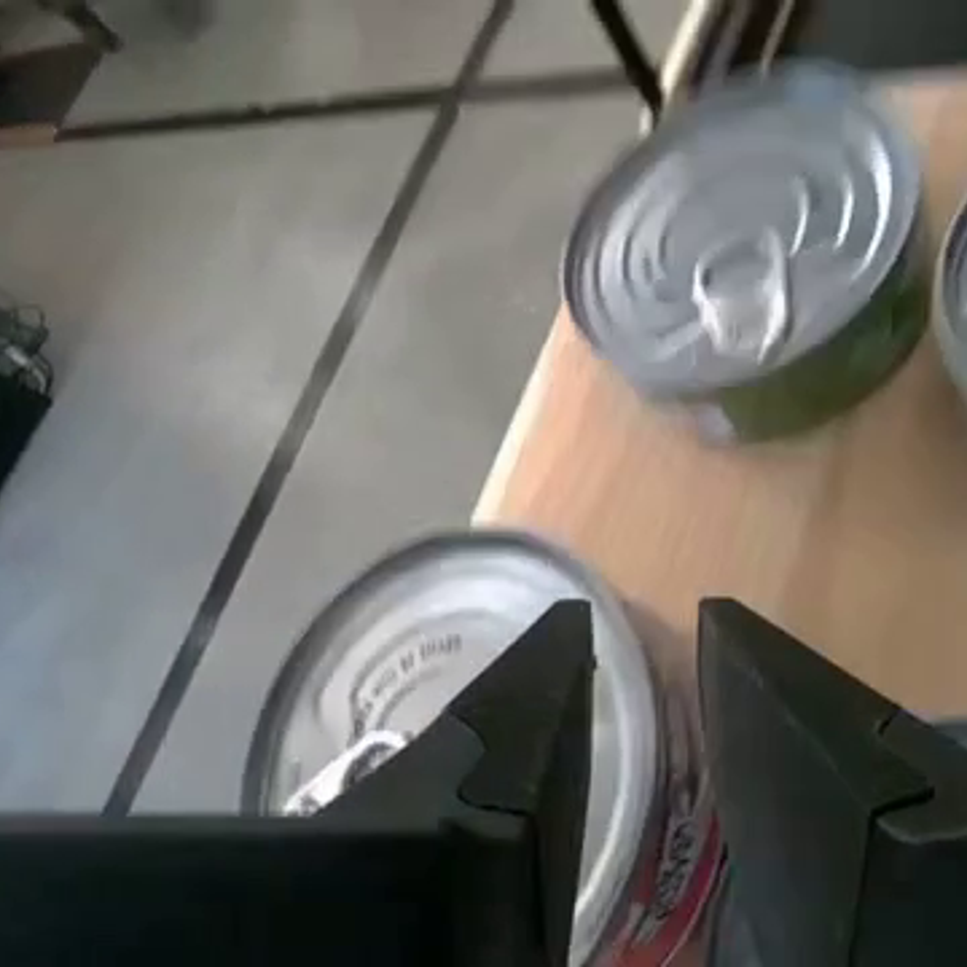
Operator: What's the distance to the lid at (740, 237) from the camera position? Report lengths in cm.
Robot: It's 19.7 cm away.
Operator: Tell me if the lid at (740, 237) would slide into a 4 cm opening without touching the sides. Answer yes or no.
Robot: No.
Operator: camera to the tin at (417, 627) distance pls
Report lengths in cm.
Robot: About 15.9 cm from the camera.
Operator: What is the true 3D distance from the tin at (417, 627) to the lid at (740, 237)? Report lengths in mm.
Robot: 112 mm or so.
